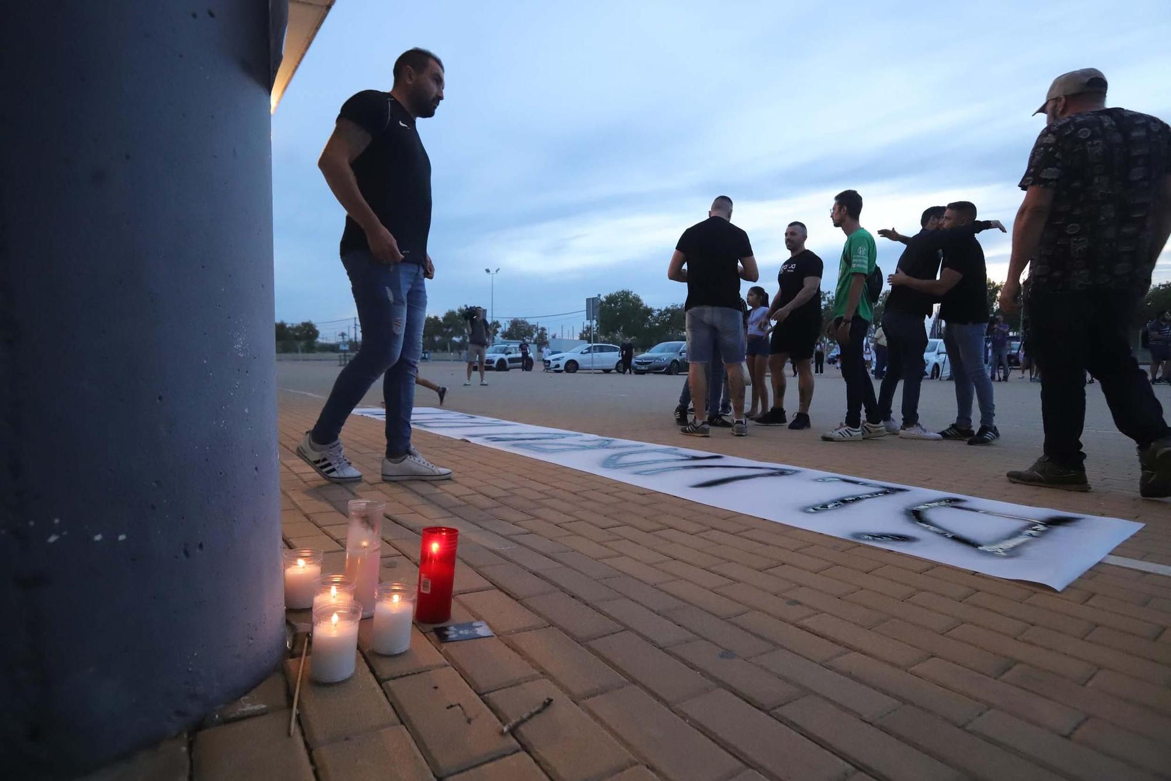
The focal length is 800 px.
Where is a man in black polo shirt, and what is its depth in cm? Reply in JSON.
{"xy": [384, 261], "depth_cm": 323.4}
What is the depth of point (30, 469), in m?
1.456
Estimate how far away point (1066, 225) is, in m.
3.634
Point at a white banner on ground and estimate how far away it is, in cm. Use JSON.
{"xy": [816, 502], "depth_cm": 344.7}
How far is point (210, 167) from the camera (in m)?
1.615
